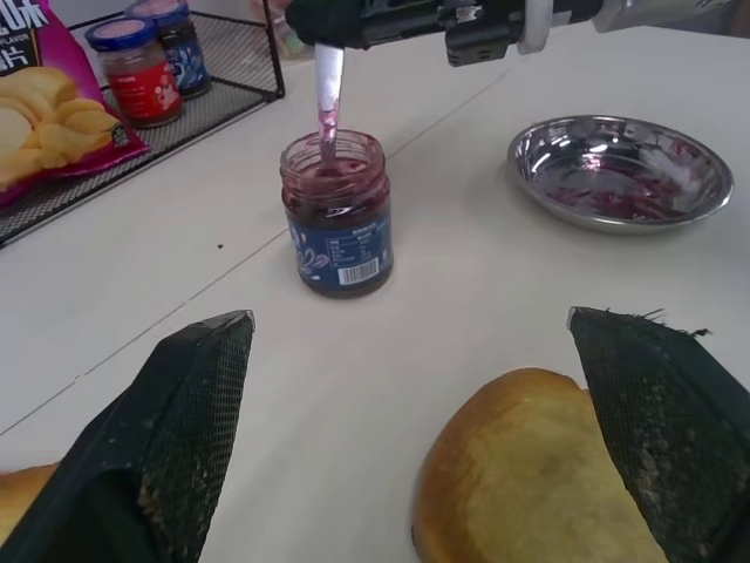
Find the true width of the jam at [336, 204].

approximately 0.054 m

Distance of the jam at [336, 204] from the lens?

approximately 0.233 m

